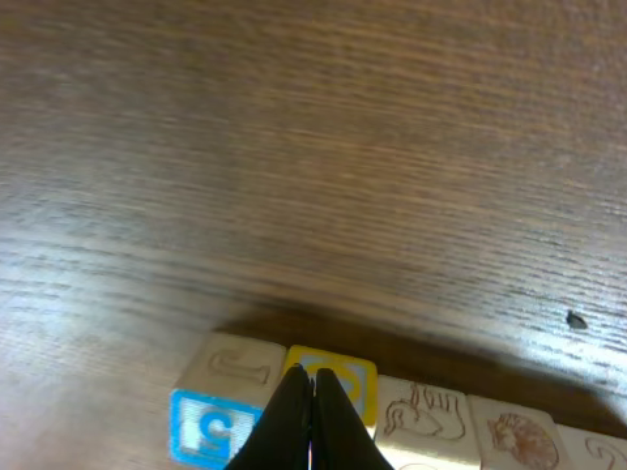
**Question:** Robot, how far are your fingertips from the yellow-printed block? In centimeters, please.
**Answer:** 4.5 cm

